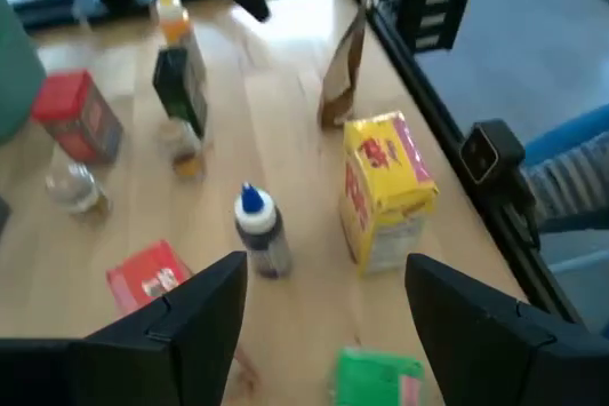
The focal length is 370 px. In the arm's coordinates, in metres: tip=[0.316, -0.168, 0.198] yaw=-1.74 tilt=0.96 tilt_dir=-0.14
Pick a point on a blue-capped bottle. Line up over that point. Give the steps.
Blue-capped bottle: at (262, 228)
Spot straight below the gripper: (318, 386)
Error right in the picture ≈ -0.035 m
Error up in the picture ≈ 0.085 m
Picture right, in the arm's axes = (cos(yaw), sin(yaw)) = (cos(-1.74), sin(-1.74)) = (-0.168, -0.986)
Picture up, in the arm's axes = (-sin(yaw), cos(yaw)) = (0.986, -0.168)
Move = error right × picture right + error up × picture up = -0.035 × (-0.168, -0.986) + 0.085 × (0.986, -0.168) = (0.090, 0.020) m
Goal = tip + move = (0.316, -0.168) + (0.090, 0.020) = (0.406, -0.148) m
Distance to move = √(0.090² + 0.020²) = 0.092 m
Lined up before the move (within 0.02 m)? 0.092 ≥ 0.02, so no
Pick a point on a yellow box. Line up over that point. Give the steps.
Yellow box: at (385, 189)
Spot straight below the gripper: (318, 386)
Error right in the picture ≈ 0.043 m
Error up in the picture ≈ 0.086 m
Picture right, in the arm's axes = (cos(yaw), sin(yaw)) = (cos(-1.74), sin(-1.74)) = (-0.168, -0.986)
Picture up, in the arm's axes = (-sin(yaw), cos(yaw)) = (0.986, -0.168)
Move = error right × picture right + error up × picture up = 0.043 × (-0.168, -0.986) + 0.086 × (0.986, -0.168) = (0.078, -0.057) m
Goal = tip + move = (0.316, -0.168) + (0.078, -0.057) = (0.394, -0.225) m
Distance to move = √(0.078² + (-0.057)²) = 0.097 m
Lined up before the move (within 0.02 m)? 0.097 ≥ 0.02, so no
